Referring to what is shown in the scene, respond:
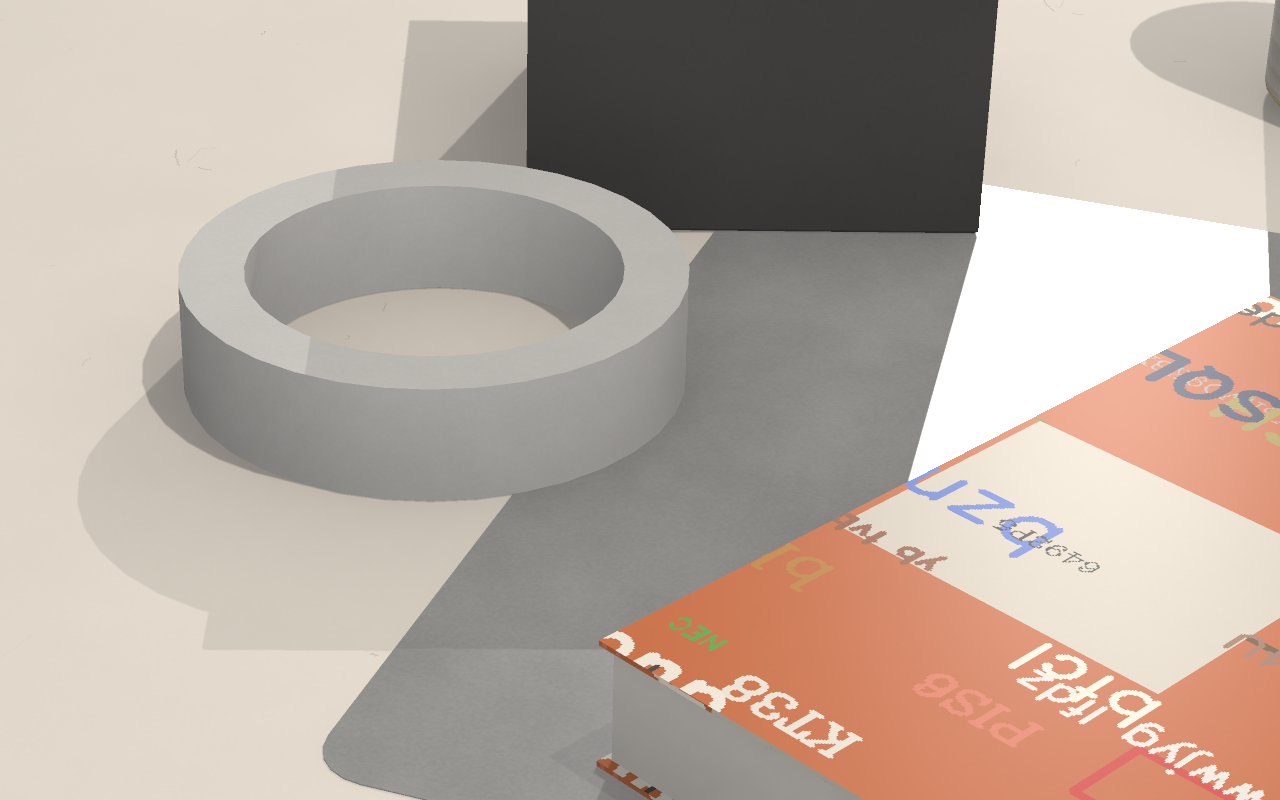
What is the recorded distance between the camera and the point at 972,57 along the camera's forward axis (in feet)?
2.148

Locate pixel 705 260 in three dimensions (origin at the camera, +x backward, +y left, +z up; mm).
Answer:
(-661, -14, 31)

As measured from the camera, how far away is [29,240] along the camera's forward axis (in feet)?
2.174

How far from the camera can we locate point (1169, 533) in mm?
517

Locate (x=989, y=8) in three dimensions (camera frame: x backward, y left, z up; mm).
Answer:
(-649, -75, 84)

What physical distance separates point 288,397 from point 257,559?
0.111 ft

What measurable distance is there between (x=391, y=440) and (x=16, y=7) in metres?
0.270

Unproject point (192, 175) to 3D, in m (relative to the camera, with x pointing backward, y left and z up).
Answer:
(-0.694, 0.103, 0.052)

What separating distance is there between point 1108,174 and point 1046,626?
23.7cm

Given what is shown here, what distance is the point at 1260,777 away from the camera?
0.456m

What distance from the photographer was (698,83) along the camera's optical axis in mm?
656

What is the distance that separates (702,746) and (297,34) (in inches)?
13.49

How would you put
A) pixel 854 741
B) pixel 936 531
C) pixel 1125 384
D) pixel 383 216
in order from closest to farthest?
pixel 854 741
pixel 936 531
pixel 1125 384
pixel 383 216

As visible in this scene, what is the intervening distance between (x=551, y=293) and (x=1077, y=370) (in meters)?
0.112

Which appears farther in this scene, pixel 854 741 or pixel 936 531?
pixel 936 531

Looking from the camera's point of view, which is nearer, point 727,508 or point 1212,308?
point 727,508

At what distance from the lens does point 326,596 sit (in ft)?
1.771

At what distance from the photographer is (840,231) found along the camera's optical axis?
675 millimetres

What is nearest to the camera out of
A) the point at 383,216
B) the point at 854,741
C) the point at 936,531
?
the point at 854,741

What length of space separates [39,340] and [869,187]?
0.185m

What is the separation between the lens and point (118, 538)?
0.555 m

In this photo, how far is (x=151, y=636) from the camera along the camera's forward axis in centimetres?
52.7
